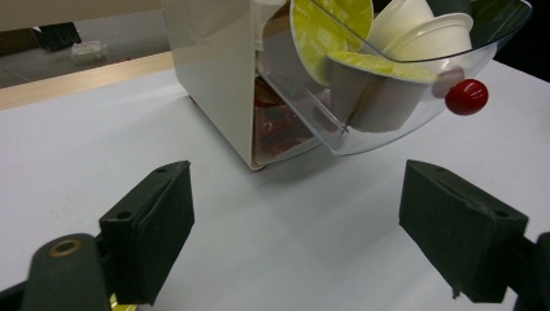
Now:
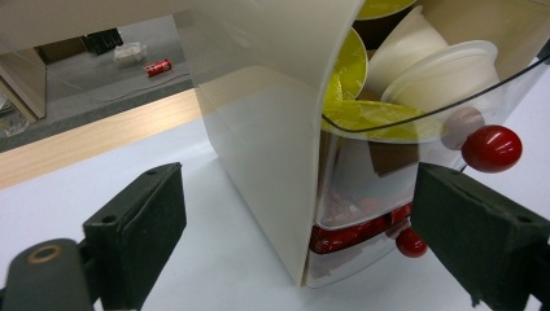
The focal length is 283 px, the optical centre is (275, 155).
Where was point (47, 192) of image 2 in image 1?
[21, 119]
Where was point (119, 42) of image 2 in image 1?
[78, 40]
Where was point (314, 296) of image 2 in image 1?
[264, 182]
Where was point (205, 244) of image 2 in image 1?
[173, 152]
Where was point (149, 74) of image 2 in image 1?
hidden
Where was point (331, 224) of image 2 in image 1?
[269, 76]
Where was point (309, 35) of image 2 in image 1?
out of view
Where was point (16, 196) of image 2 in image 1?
out of view
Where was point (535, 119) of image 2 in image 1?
hidden
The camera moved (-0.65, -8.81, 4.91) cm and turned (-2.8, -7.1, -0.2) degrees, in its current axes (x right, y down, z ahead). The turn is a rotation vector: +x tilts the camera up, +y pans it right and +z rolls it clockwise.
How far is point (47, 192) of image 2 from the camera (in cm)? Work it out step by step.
Same point in image 1: (21, 119)
Lens distortion: small
Corrected for the turn = (21, 119) rotated by (2.8, 7.1, 0.2) degrees = (77, 108)
Shift in y = 108 - 192 = -84 px
Pixels from centre = 108 - 155 = -47 px
Depth = (focal length · move down - pixels from centre · move ahead) / shift = (283 · (-8.81) - (-47) · 4.91) / (-84) = (-2493.23 - (-230.77)) / (-84) = -2262.46 / (-84) = 26.9 cm
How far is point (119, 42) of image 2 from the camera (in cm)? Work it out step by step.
Same point in image 1: (78, 40)
Lens distortion: small
Corrected for the turn = (78, 40) rotated by (2.8, 7.1, 0.2) degrees = (123, 32)
Shift in y = 32 - 42 = -10 px
Pixels from centre = 32 - 155 = -123 px
Depth = (focal length · move down - pixels from centre · move ahead) / shift = (283 · (-8.81) - (-123) · 4.91) / (-10) = (-2493.23 - (-603.93)) / (-10) = -1889.3 / (-10) = 188.9 cm
